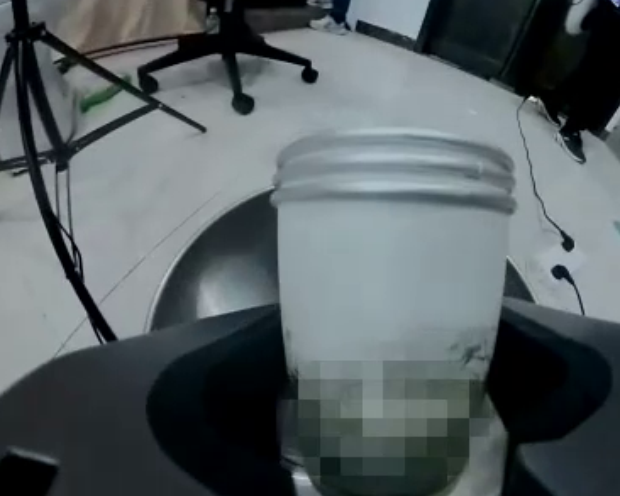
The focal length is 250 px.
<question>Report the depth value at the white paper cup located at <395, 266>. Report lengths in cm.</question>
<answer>6.0 cm, roughly.</answer>
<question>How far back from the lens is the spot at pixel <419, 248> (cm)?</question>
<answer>5.7 cm or so.</answer>
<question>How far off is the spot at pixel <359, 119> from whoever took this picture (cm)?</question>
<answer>Roughly 80.0 cm.</answer>
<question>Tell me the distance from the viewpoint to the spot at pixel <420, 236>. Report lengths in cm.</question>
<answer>I'd say 5.6 cm.</answer>
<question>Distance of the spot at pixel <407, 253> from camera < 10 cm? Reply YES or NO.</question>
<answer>YES.</answer>
